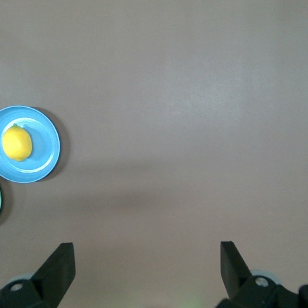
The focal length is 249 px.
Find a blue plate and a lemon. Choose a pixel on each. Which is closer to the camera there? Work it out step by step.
Blue plate: at (44, 164), depth ~ 65.4 cm
Lemon: at (17, 142), depth ~ 59.4 cm
Compare the depths: 59.4 < 65.4
Closer: lemon
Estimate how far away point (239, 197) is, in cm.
66.5
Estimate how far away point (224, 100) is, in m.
0.63
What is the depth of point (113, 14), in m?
0.61
